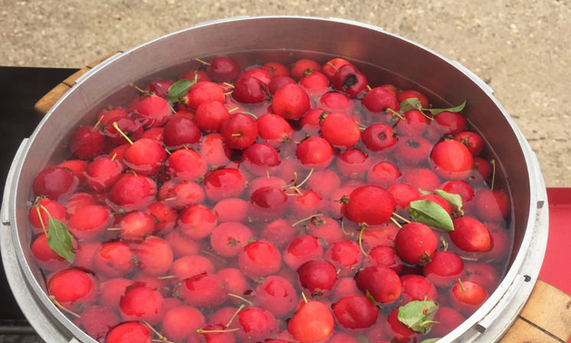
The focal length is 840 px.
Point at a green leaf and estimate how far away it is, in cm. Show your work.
Location: (60, 240)
Opposite edges: (49, 216), (71, 262)
Span in pixels = sqrt((71 - 49)^2 + (262 - 216)^2) = 51 px
Actual span ≈ 3.2 cm
Depth = focal length * actual span / span in pixels = 840 * 3.2 / 51 = 52.7 cm
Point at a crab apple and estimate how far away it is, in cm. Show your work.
Location: (369, 205)
Opposite edges: (342, 207), (395, 203)
Span in pixels = sqrt((395 - 342)^2 + (207 - 203)^2) = 53 px
Actual span ≈ 3.4 cm
Depth = focal length * actual span / span in pixels = 840 * 3.4 / 53 = 53.9 cm
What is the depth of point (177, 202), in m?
0.553
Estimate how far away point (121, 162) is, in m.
0.580
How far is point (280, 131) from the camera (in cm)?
59.0
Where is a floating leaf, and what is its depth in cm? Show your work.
Location: (430, 214)
Opposite edges: (410, 205), (453, 225)
Span in pixels = sqrt((453 - 410)^2 + (225 - 205)^2) = 47 px
Actual span ≈ 3.1 cm
Depth = focal length * actual span / span in pixels = 840 * 3.1 / 47 = 55.4 cm
